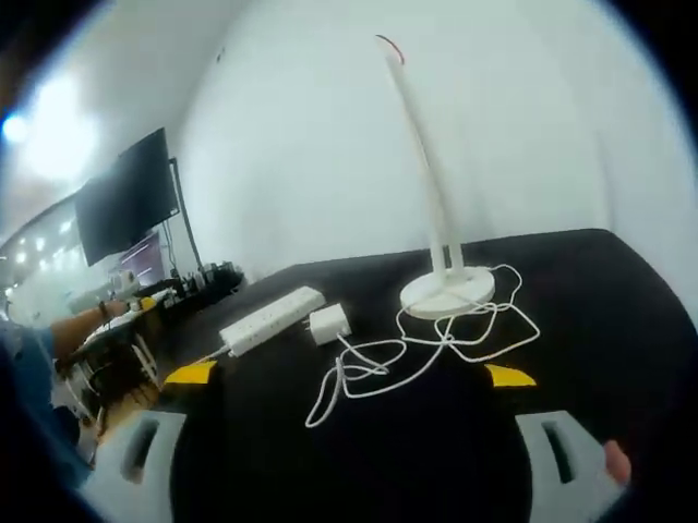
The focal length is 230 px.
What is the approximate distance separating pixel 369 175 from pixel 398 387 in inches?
24.21

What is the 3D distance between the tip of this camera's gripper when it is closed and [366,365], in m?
0.114

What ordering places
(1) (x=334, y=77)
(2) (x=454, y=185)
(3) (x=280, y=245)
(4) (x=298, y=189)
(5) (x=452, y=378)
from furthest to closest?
(3) (x=280, y=245), (4) (x=298, y=189), (1) (x=334, y=77), (2) (x=454, y=185), (5) (x=452, y=378)

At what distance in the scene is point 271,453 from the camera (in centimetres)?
13.5

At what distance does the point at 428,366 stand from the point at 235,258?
1.610 meters

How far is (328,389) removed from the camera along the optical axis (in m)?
0.208

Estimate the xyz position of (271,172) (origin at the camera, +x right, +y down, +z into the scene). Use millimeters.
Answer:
(-360, -411, 942)

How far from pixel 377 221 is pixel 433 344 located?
533 millimetres

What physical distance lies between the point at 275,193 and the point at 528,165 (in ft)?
3.156

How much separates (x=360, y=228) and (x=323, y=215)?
16.8cm

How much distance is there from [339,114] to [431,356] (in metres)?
0.731

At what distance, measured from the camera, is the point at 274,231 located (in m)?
1.076

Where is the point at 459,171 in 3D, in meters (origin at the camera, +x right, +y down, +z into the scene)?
(0.274, -0.232, 0.503)

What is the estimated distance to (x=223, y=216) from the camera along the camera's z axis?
1.429 metres

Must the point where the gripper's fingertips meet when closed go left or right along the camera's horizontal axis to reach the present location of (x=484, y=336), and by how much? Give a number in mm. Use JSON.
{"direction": "right", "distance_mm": 128}

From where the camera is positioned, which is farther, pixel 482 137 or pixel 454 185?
pixel 454 185

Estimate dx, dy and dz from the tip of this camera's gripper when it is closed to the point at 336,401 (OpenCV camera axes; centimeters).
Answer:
(-2.5, 7.3, 6.0)

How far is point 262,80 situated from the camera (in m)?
0.774

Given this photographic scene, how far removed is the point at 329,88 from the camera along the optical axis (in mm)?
617

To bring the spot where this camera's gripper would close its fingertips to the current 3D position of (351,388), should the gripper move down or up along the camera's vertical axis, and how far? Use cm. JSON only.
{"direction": "down", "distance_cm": 6.5}

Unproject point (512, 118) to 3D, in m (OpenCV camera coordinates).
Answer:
(0.377, -0.341, 0.359)

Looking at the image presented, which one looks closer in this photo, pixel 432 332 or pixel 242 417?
pixel 242 417

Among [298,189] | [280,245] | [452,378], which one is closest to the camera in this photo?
[452,378]

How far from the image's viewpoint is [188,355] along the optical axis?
0.355 metres

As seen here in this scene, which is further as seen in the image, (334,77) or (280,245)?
(280,245)

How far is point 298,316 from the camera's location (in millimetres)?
404

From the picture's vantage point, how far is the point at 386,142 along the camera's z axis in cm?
59.1
